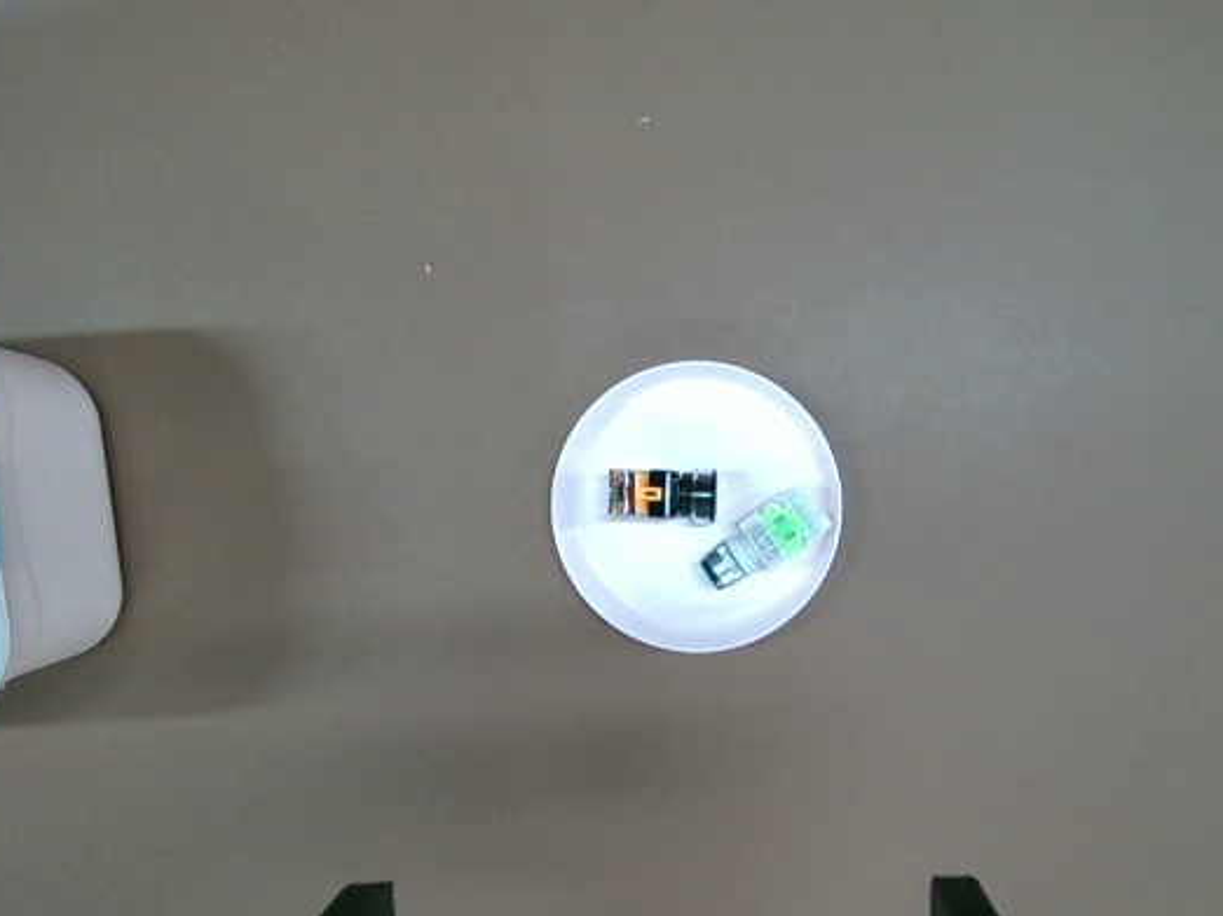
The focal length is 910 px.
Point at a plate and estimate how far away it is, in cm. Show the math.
Pixel: (687, 415)
Edges: (593, 404), (801, 611)
Span in pixels = √((801 − 593)² + (611 − 404)²) = 293 px
Real span ≈ 18.6 cm
Distance = focal length × real span ÷ span in pixels = 910 × 18.6 ÷ 293 = 57.8 cm
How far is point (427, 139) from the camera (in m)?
0.575
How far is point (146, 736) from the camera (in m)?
0.619
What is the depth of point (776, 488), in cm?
58.7
